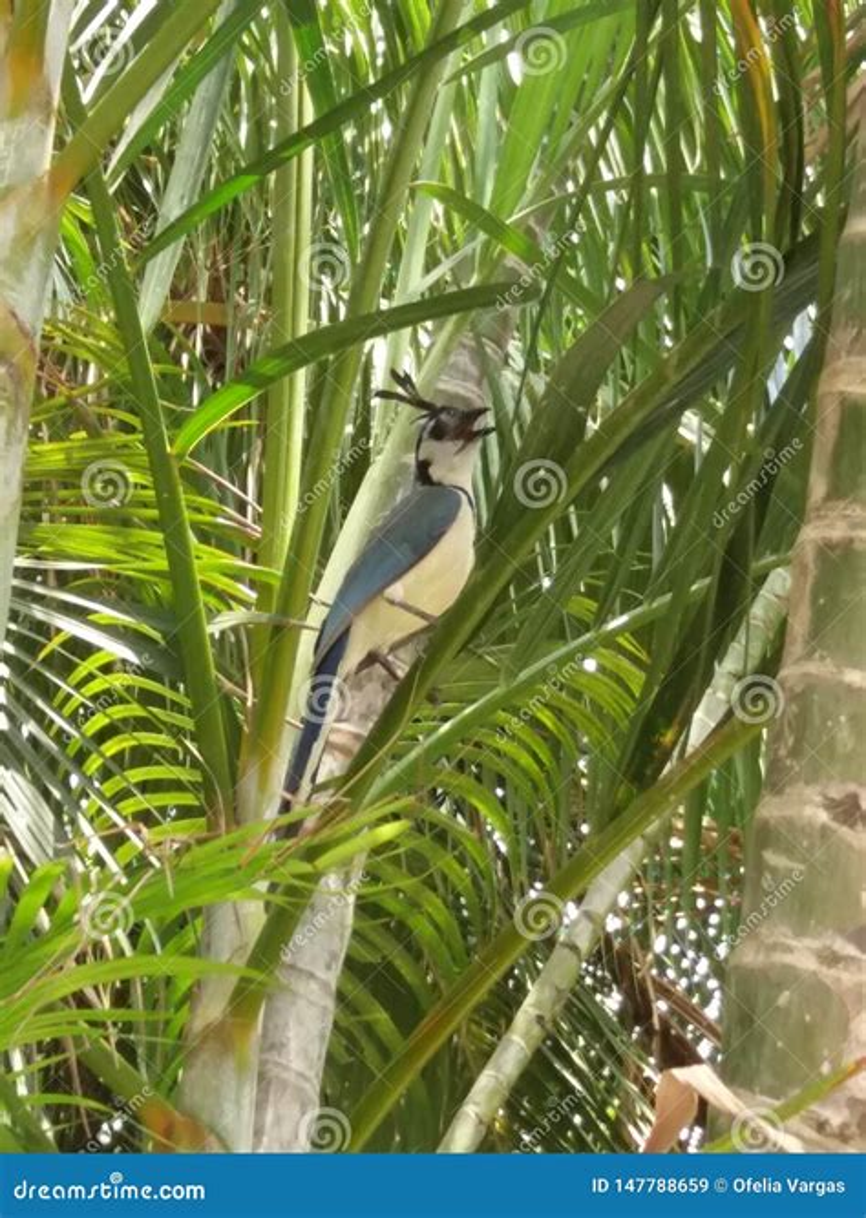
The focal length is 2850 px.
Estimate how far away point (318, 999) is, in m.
2.40
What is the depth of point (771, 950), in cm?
189.2
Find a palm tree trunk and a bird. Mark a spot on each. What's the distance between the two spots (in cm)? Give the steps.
Palm tree trunk: pixel (335, 899), depth ~ 243.4 cm
Bird: pixel (397, 565), depth ~ 261.6 cm
Difference across the image ~ 29.3 cm
Depth difference = 261.6 - 243.4 = 18.2 cm
Straight-line distance = sqrt(difference across the image**2 + depth difference**2) = sqrt(29.3**2 + 18.2**2) = 34.5 cm
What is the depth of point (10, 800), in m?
2.45
